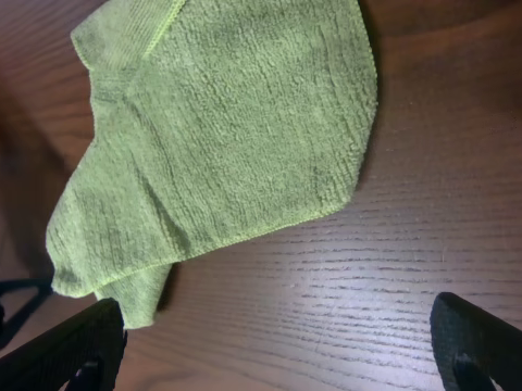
Q1. Find: distance between gripper tips and the loosely green microfibre cloth near column 233, row 79. Report lengths in cm. Tell me briefly.
A1. I estimate 13.8 cm.

